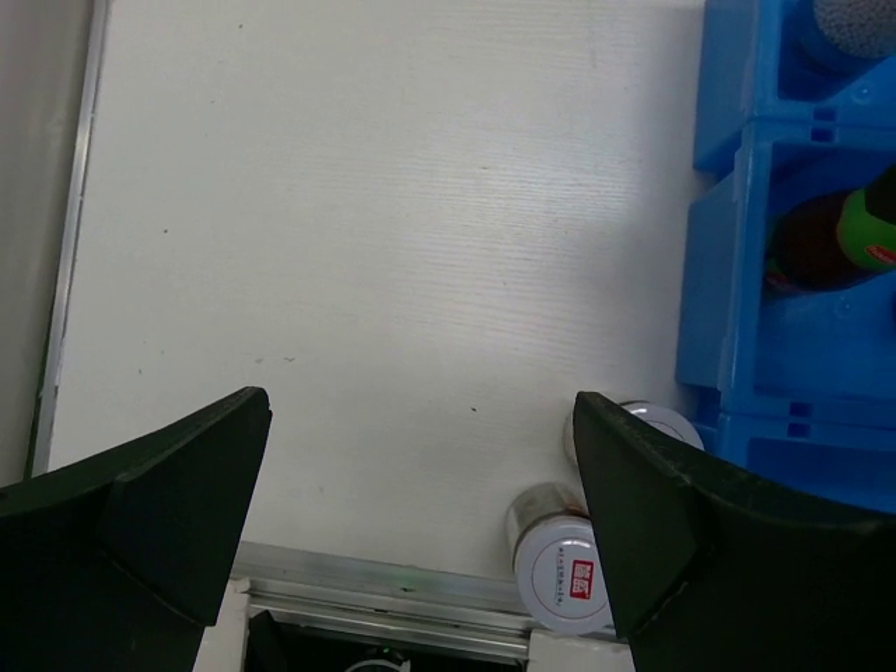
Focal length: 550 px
(1) you're the gripper. is the white-lidded jar seen at (x=555, y=556) less than 13cm from your fingertips? Write 1 for yes and 0 for no.
Solution: 0
(2) Would the gripper have to move left or right to meet the blue bin seen at (x=753, y=70)? Answer in a sentence.
Solution: The blue bin seen at (x=753, y=70) lies to the gripper's right.
